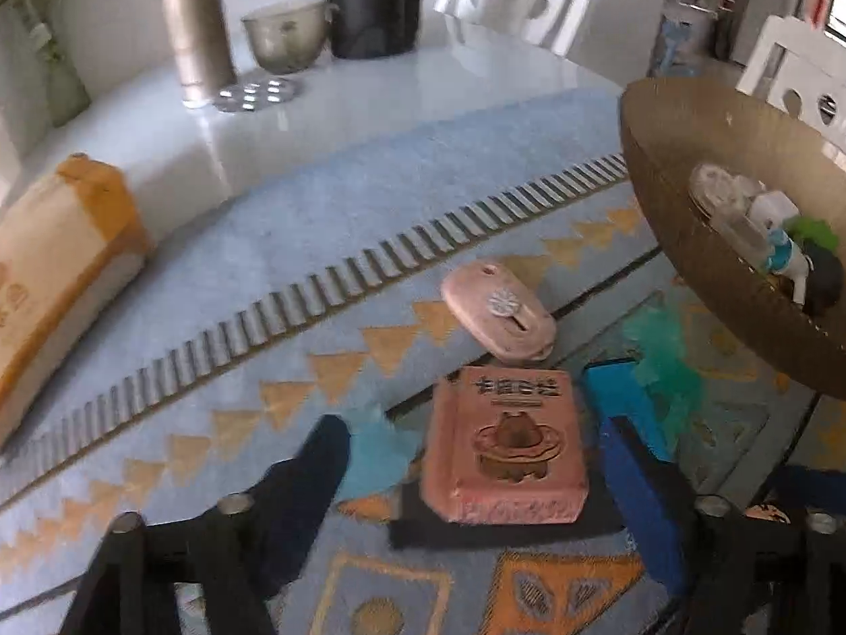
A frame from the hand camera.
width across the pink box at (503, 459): 5 centimeters
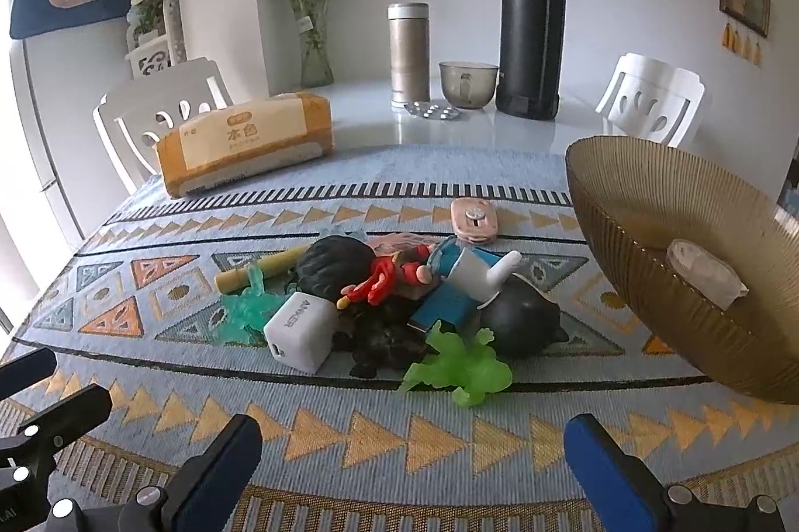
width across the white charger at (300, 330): 3 centimeters
